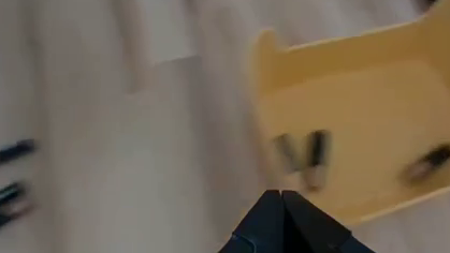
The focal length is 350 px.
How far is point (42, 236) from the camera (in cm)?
25.8
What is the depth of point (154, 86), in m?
0.308
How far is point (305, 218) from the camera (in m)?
0.084
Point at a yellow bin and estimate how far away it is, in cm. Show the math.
Pixel: (439, 79)
Edge pixels: (386, 29), (440, 192)
Size in pixels = sqrt((440 - 386)^2 + (192 - 29)^2) = 172 px
True size: about 13.9 cm
Distance = focal length * true size / size in pixels = 350 * 13.9 / 172 = 28.3 cm
